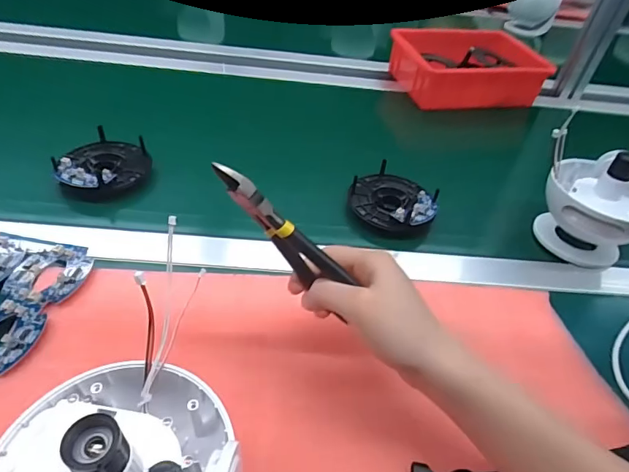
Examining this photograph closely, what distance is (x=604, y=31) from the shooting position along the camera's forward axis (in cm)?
75.0

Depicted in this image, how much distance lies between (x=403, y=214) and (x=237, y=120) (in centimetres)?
42.3

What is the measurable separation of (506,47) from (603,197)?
17.09 inches

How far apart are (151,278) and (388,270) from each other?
198 millimetres

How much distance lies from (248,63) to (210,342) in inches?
23.10

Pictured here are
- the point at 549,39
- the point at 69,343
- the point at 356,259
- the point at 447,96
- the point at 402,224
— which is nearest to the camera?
the point at 356,259

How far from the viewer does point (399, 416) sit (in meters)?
0.317

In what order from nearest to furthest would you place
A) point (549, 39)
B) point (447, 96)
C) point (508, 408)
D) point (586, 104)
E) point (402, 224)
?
point (508, 408)
point (402, 224)
point (447, 96)
point (586, 104)
point (549, 39)

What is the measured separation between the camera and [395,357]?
0.848 ft

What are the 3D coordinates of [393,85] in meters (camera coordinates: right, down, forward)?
(0.145, -0.276, 0.787)

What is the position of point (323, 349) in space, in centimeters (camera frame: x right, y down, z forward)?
(0.7, 9.3, 35.2)

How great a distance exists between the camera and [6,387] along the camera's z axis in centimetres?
30.7

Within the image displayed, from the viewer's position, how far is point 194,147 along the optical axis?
0.779m

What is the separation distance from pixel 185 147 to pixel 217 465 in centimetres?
66.4

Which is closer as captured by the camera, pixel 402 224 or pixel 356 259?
pixel 356 259

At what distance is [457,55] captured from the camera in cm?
79.5

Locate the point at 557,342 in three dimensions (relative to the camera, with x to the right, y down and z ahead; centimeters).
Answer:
(22.0, 9.6, 38.7)

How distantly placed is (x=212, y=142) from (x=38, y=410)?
607mm

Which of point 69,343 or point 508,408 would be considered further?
point 69,343

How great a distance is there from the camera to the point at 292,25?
114.9 cm

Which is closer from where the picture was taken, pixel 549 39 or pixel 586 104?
pixel 586 104

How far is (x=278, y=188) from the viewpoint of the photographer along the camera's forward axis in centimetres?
78.6

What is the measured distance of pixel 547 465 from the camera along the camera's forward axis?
0.845ft
